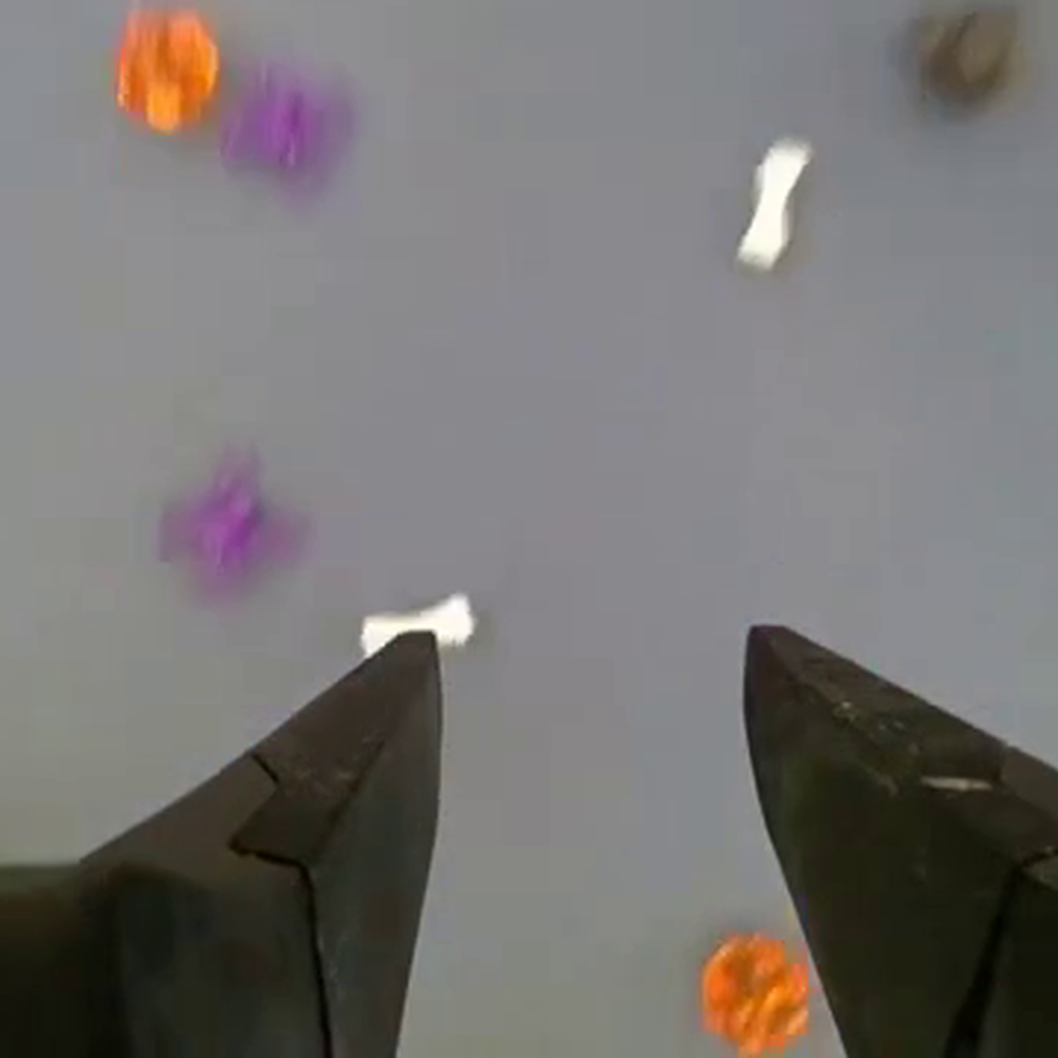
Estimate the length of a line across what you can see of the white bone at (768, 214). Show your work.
Actual size ≈ 3.2 cm
Opposite edges: (753, 268), (791, 139)
Size in the image = √((791 - 753)² + (268 - 139)²) = 134 px
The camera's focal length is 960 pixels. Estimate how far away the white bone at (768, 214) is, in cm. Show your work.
Distance = focal length × actual size / size in the image = 960 × 3.2 / 134 = 22.9 cm
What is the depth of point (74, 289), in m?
0.23
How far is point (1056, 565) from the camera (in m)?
0.22
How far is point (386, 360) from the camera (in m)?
0.22
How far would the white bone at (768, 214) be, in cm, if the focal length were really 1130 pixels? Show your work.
Distance = focal length × actual size / size in the image = 1130 × 3.2 / 134 = 27.0 cm
